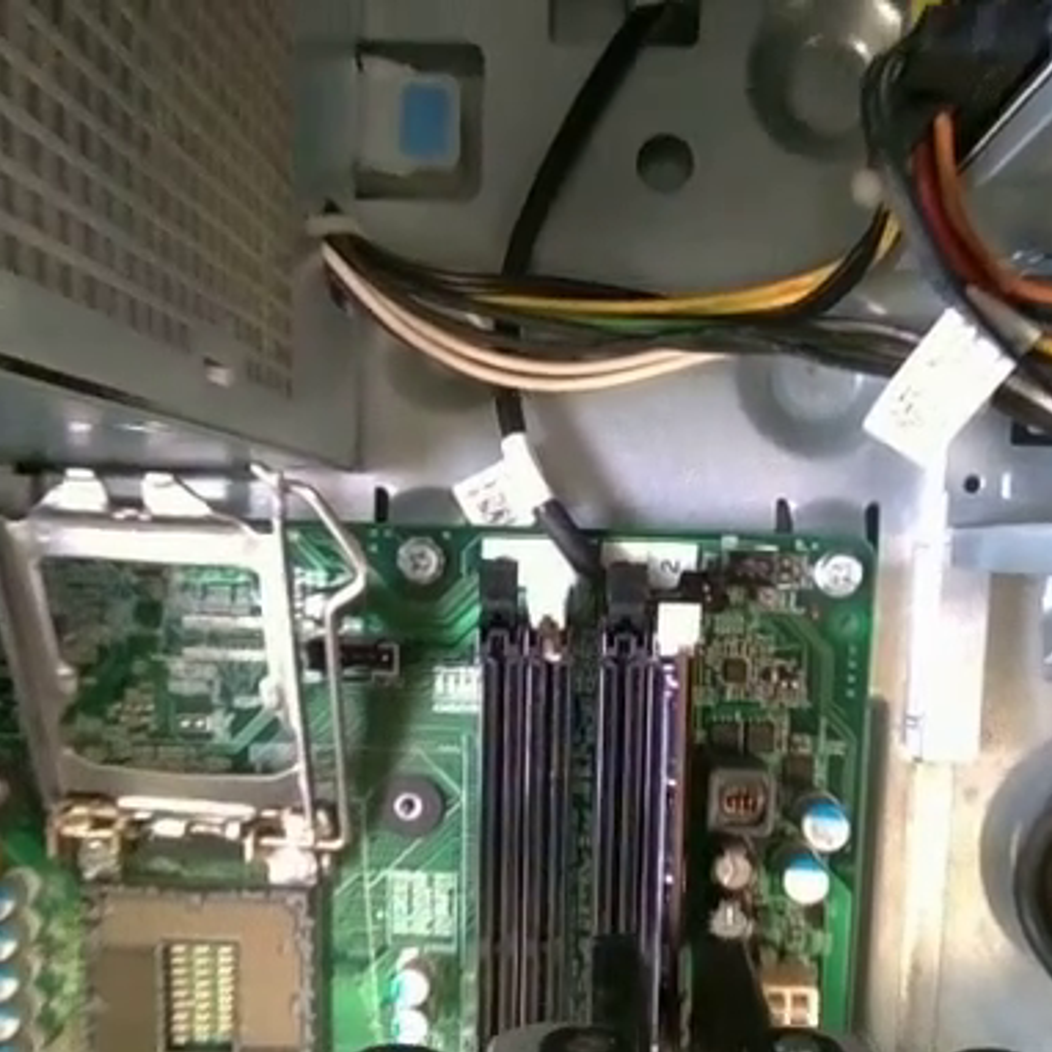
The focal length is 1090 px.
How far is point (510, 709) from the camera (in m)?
0.185
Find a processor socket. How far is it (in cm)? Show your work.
Location: (194, 976)
Edges: (92, 999), (309, 999)
Apparent size = 309 - 92 = 217 px
Real size ≈ 4.0 cm
Distance from the camera = focal length · real size / apparent size = 1090 · 4.0 / 217 = 20.1 cm
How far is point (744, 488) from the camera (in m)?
0.196
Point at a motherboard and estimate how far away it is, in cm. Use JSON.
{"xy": [414, 813], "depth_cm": 19.3}
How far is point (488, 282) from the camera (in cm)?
17.7
